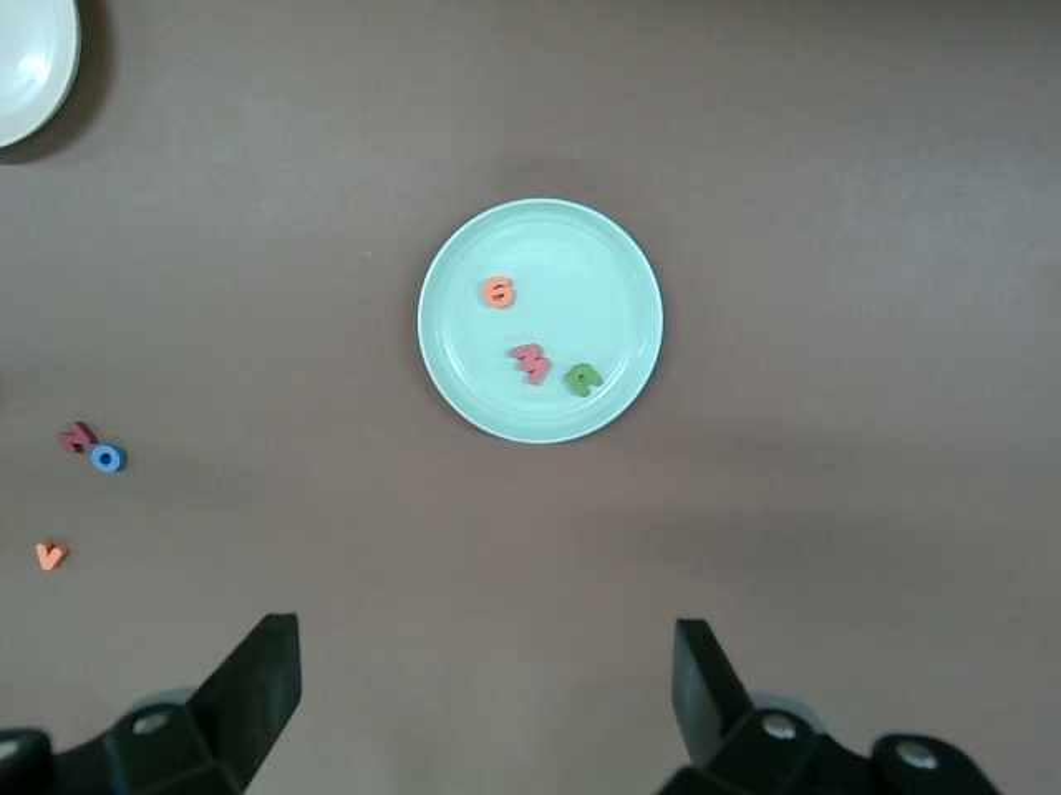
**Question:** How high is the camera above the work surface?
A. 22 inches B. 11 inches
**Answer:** A. 22 inches

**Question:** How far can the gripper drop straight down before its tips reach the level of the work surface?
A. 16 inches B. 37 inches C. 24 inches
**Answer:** A. 16 inches

